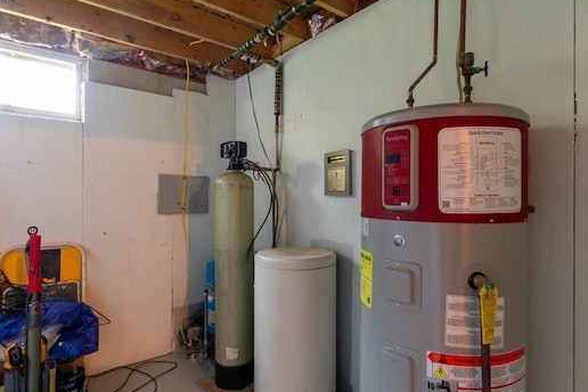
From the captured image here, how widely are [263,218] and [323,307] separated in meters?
1.10

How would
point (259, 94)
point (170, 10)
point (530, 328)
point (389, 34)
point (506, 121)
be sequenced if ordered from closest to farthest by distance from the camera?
point (506, 121) → point (530, 328) → point (389, 34) → point (170, 10) → point (259, 94)

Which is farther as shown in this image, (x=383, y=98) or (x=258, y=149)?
(x=258, y=149)

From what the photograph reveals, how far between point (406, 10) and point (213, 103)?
1.84 meters

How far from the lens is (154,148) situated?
2.57 m

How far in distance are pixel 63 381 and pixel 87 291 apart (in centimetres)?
59

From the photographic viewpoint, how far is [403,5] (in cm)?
157

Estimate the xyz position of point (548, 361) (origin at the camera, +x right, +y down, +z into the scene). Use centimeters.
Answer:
(94, 61, 113)

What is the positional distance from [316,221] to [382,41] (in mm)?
1155

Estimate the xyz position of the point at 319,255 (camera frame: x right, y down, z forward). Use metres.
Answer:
(0.15, 0.34, 1.74)

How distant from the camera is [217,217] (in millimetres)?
2161

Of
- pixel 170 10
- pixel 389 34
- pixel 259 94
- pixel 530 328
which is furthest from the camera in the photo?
pixel 259 94

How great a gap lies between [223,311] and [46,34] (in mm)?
2305

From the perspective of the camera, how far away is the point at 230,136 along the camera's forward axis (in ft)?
9.74

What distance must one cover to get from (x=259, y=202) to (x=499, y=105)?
2.05m

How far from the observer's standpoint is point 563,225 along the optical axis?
1.09 meters

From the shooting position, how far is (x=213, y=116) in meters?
2.86

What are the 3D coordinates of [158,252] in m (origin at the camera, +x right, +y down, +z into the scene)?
(-1.12, 0.47, 2.61)

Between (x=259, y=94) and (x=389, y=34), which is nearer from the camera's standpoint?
(x=389, y=34)

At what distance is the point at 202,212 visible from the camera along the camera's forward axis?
9.23 ft

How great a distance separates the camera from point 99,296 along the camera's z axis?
2.37 meters

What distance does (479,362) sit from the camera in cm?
91

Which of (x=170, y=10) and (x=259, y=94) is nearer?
(x=170, y=10)
